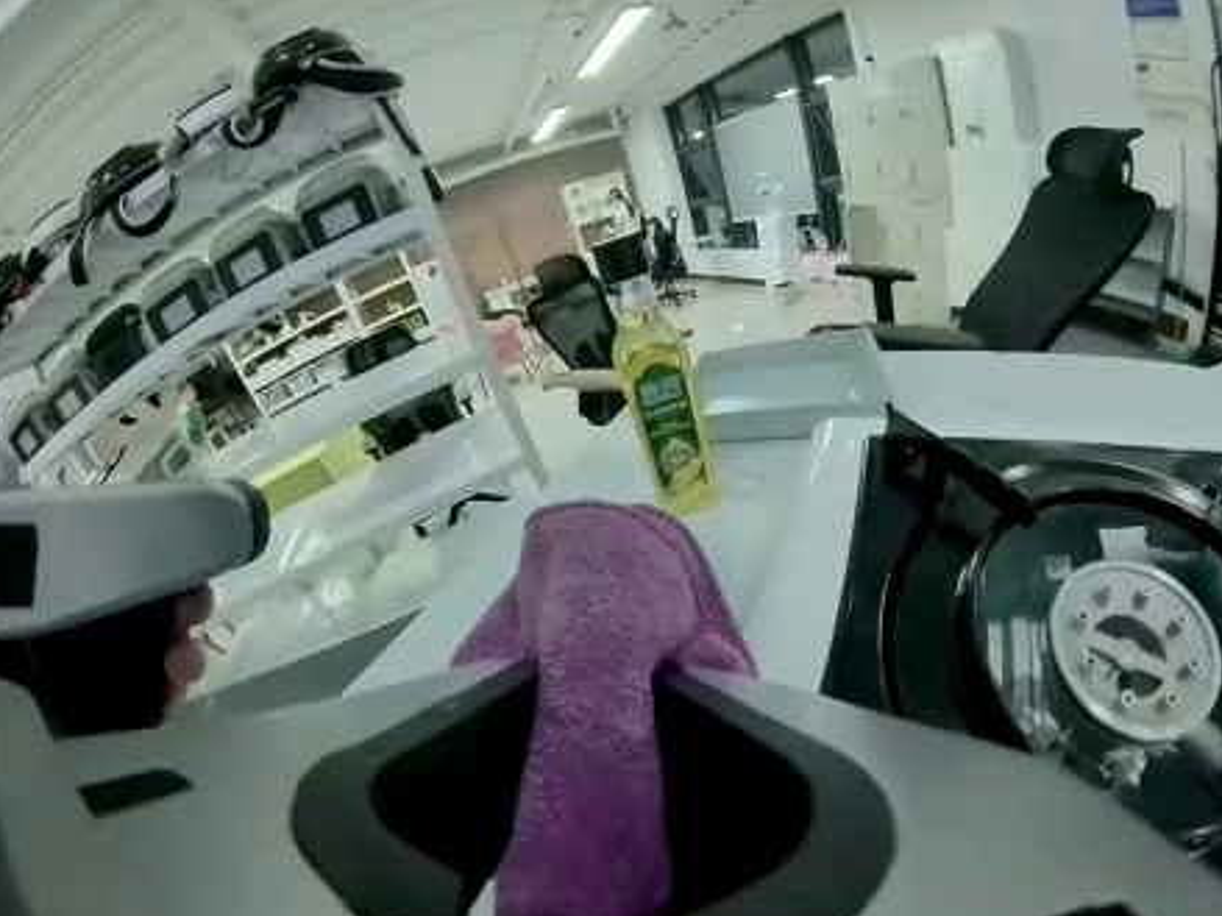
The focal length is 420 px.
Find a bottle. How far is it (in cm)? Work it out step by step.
Pixel: (672, 419)
Opposite edges: (633, 417), (700, 399)
Apparent size = √((700 - 633)² + (417 - 399)²) = 69 px
Physical size ≈ 4.7 cm
Distance = focal length × physical size / apparent size = 420 × 4.7 / 69 = 28.6 cm
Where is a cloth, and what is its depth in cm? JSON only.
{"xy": [588, 725], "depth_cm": 7.9}
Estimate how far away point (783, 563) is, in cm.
16.6
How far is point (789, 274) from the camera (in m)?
3.840
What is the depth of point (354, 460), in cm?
203.7
